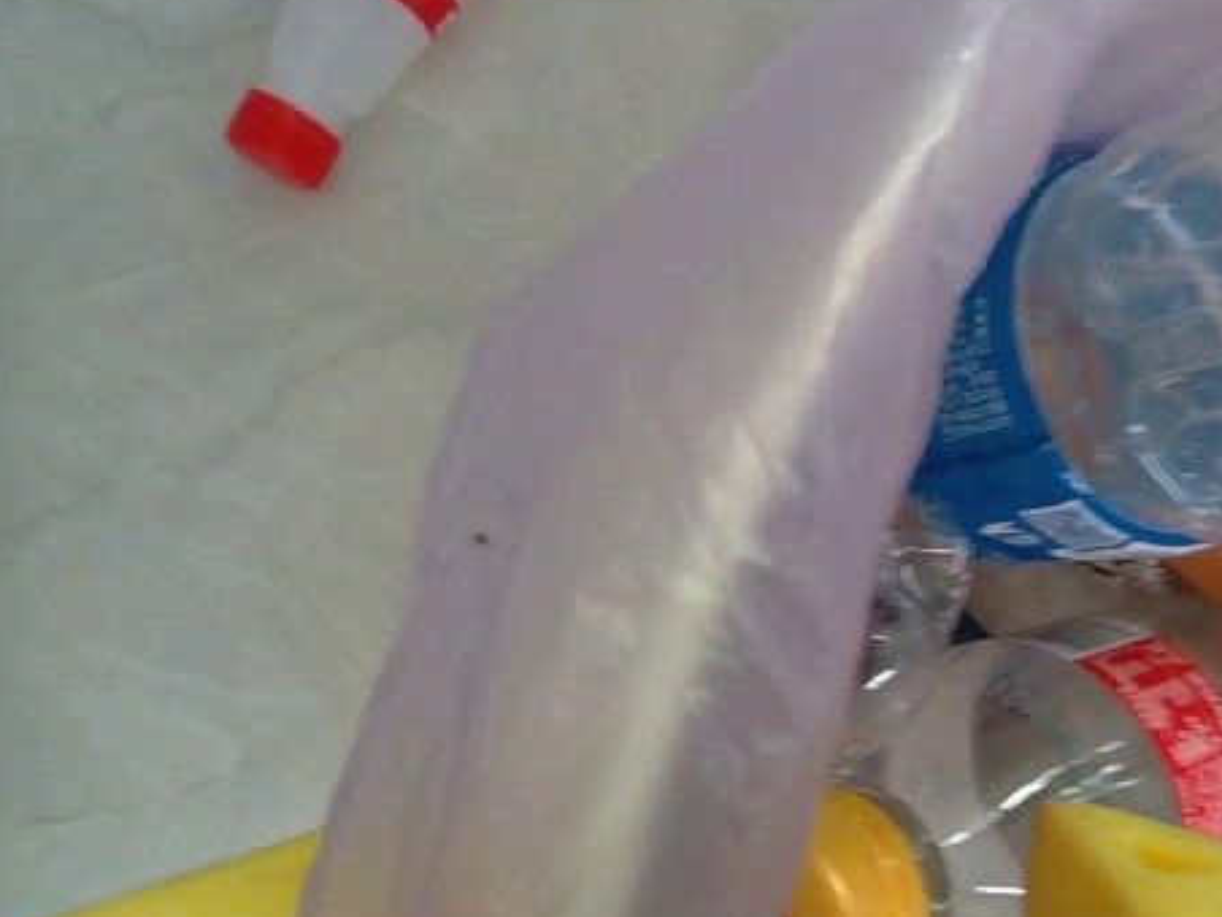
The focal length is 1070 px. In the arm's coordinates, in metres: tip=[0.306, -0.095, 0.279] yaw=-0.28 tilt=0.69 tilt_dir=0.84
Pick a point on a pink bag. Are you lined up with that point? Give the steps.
Pink bag: at (669, 620)
Spot straight below the gripper: (461, 693)
Offset right in the picture: about -0.015 m, after correcting for the viewing angle (in raw pixels, the point is right of the landing spot)
Offset up in the picture: about 0.021 m
Picture right, in the arm's axes = (cos(yaw), sin(yaw)) = (cos(-0.28), sin(-0.28)) = (0.961, -0.276)
Picture up, in the arm's axes = (-sin(yaw), cos(yaw)) = (0.276, 0.961)
Move = offset right * picture right + offset up * picture up = -0.015 * (0.961, -0.276) + 0.021 * (0.276, 0.961) = (-0.009, 0.024) m
Target = tip + move = (0.306, -0.095) + (-0.009, 0.024) = (0.297, -0.071) m
Distance to move = sqrt((-0.009)^2 + 0.024^2) = 0.026 m
Lined up (within 0.02 m)? 0.026 >= 0.02, so no
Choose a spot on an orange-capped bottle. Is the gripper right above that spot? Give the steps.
Orange-capped bottle: at (842, 904)
Spot straight below the gripper: (461, 693)
Offset right in the picture: about 0.031 m
Offset up in the picture: about -0.017 m
Picture right, in the arm's axes = (cos(yaw), sin(yaw)) = (cos(-0.28), sin(-0.28)) = (0.961, -0.276)
Picture up, in the arm's axes = (-sin(yaw), cos(yaw)) = (0.276, 0.961)
Move = offset right * picture right + offset up * picture up = 0.031 * (0.961, -0.276) + (-0.017) * (0.276, 0.961) = (0.025, -0.025) m
Target = tip + move = (0.306, -0.095) + (0.025, -0.025) = (0.331, -0.120) m
Distance to move = sqrt(0.025^2 + (-0.025)^2) = 0.035 m
Lined up (within 0.02 m)? 0.035 >= 0.02, so no
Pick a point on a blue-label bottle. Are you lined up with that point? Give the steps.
Blue-label bottle: at (1155, 353)
Spot straight below the gripper: (461, 693)
Offset right in the picture: about 0.066 m
Offset up in the picture: about 0.055 m
Picture right, in the arm's axes = (cos(yaw), sin(yaw)) = (cos(-0.28), sin(-0.28)) = (0.961, -0.276)
Picture up, in the arm's axes = (-sin(yaw), cos(yaw)) = (0.276, 0.961)
Move = offset right * picture right + offset up * picture up = 0.066 * (0.961, -0.276) + 0.055 * (0.276, 0.961) = (0.079, 0.035) m
Target = tip + move = (0.306, -0.095) + (0.079, 0.035) = (0.385, -0.060) m
Distance to move = sqrt(0.079^2 + 0.035^2) = 0.086 m
Lined up (within 0.02 m)? 0.086 >= 0.02, so no
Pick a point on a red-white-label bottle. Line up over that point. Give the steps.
Red-white-label bottle: at (1155, 715)
Spot straight below the gripper: (461, 693)
Offset right in the picture: about 0.096 m
Offset up in the picture: about 0.005 m, after correcting for the viewing angle (in raw pixels, the point is below the landing spot)
Picture right, in the arm's axes = (cos(yaw), sin(yaw)) = (cos(-0.28), sin(-0.28)) = (0.961, -0.276)
Picture up, in the arm's axes = (-sin(yaw), cos(yaw)) = (0.276, 0.961)
Move = offset right * picture right + offset up * picture up = 0.096 * (0.961, -0.276) + 0.005 * (0.276, 0.961) = (0.094, -0.022) m
Target = tip + move = (0.306, -0.095) + (0.094, -0.022) = (0.400, -0.117) m
Distance to move = sqrt(0.094^2 + (-0.022)^2) = 0.097 m
Lined up already (within 0.02 m)? 0.097 >= 0.02, so no
